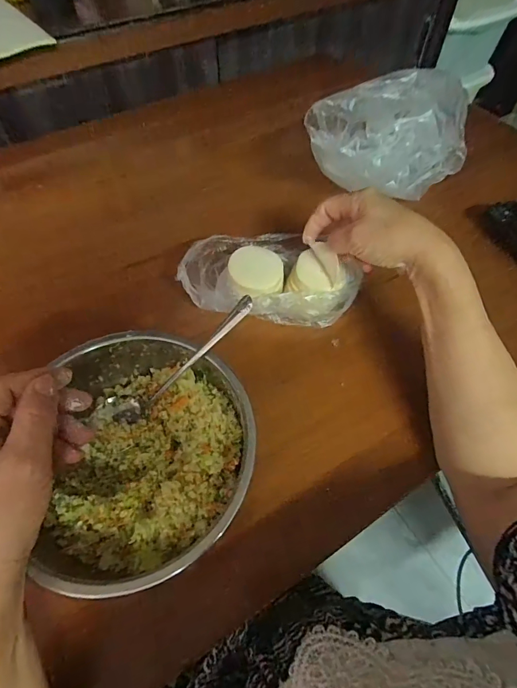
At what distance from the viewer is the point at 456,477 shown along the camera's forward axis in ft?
1.118

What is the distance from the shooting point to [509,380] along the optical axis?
0.319 m

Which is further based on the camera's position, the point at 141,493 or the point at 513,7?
the point at 513,7

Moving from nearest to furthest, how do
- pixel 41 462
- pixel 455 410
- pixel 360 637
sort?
pixel 41 462
pixel 360 637
pixel 455 410

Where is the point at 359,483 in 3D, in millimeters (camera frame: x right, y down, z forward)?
(94, 130, 360)

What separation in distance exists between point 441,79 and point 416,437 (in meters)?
0.435

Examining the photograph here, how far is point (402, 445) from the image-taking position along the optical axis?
1.198 feet

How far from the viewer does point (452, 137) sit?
1.722 feet

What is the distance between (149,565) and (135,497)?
4.8 cm

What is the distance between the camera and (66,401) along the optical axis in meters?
0.279

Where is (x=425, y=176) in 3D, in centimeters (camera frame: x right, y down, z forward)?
(24.3, -24.5, 56.8)

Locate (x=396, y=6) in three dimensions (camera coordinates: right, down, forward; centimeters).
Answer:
(34.1, -83.3, 95.8)

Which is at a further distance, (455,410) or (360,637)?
(455,410)

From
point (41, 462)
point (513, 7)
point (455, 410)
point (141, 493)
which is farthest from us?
point (513, 7)

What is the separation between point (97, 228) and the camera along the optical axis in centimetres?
88.0

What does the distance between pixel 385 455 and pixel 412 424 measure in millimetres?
40

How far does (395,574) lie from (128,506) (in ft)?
3.245

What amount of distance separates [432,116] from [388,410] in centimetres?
40.0

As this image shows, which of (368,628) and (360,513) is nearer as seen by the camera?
(368,628)

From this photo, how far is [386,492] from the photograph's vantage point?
353 mm

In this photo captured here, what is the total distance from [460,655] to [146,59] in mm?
958

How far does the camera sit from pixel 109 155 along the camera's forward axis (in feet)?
2.652

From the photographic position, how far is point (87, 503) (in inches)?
11.50
